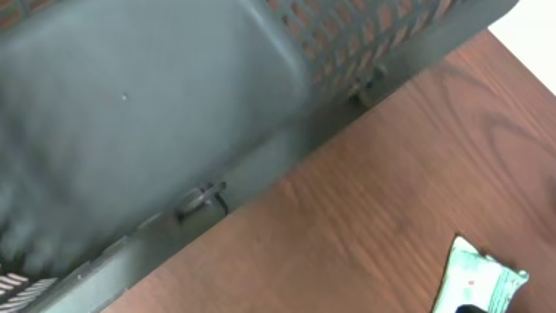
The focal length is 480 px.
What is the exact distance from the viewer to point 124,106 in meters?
0.481

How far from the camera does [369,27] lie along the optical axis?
44.7 cm

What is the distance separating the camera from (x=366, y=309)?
20.26 inches

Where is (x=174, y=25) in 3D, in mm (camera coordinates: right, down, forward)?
(-115, -144, 519)

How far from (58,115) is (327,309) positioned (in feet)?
1.116

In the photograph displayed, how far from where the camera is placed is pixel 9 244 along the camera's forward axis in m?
0.418

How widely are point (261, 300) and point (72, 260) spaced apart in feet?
0.625

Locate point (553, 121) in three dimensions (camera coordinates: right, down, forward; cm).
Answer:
(33.6, -4.3, 64.0)

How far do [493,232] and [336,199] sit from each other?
0.191 m

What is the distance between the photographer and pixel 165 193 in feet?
1.554

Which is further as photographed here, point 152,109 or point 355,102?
point 152,109

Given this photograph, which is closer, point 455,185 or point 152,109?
point 152,109

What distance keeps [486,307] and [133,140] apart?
41.5 cm

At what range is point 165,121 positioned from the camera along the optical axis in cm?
49.1

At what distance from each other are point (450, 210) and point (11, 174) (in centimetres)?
47.4

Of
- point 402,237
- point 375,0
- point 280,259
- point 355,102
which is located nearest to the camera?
point 355,102

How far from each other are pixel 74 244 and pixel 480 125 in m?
0.482

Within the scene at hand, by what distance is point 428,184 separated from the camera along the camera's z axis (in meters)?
0.569

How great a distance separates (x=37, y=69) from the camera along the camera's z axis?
0.462 m

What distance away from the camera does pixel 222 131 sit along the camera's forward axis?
507 millimetres

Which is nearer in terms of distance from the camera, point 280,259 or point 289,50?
point 280,259

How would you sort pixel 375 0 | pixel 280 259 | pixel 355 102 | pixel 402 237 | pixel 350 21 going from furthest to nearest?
1. pixel 402 237
2. pixel 280 259
3. pixel 350 21
4. pixel 375 0
5. pixel 355 102

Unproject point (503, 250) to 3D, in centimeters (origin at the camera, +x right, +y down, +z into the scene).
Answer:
(25.2, 10.7, 57.7)
